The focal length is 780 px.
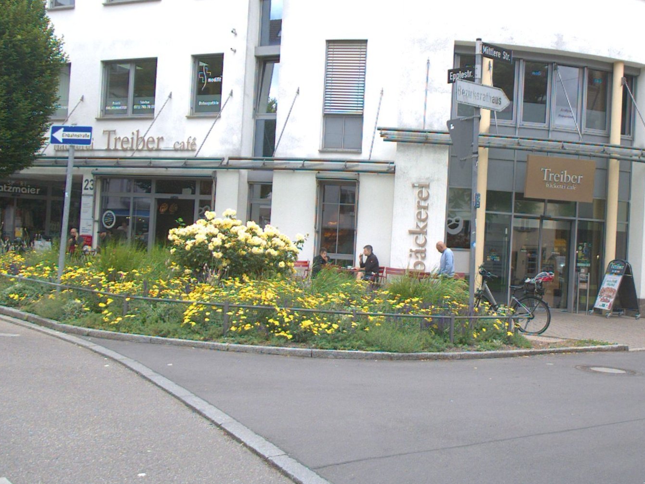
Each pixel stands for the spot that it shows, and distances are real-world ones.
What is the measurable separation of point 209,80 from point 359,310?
43.1ft

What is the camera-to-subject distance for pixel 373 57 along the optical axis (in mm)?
19450

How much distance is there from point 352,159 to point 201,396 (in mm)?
11980

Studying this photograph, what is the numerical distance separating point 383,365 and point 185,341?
2.44 metres

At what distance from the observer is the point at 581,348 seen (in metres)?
11.6

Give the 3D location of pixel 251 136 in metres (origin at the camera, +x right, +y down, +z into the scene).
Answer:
(-1.90, -2.70, 21.16)

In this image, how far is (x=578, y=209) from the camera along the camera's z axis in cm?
1953

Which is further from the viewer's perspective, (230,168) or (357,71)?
(230,168)

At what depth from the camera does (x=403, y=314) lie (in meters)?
10.5

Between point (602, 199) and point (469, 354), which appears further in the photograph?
point (602, 199)

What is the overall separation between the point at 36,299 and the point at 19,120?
24.6 feet

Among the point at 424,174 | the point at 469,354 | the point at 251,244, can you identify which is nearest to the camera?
the point at 469,354

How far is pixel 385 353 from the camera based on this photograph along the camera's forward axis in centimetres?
958

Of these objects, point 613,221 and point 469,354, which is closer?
point 469,354

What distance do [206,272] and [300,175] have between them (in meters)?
7.81

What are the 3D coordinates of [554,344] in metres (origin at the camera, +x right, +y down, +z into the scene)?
(3.47, 1.47, 11.42)

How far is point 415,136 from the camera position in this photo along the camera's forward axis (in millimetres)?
17799

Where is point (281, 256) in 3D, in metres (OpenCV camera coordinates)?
(-0.71, 0.25, 13.78)

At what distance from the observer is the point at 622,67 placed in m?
19.5

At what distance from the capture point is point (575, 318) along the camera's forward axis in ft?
57.3

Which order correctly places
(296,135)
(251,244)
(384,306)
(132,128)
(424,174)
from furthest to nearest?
(132,128) → (296,135) → (424,174) → (251,244) → (384,306)

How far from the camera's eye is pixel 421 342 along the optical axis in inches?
394

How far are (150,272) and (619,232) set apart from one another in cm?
1352
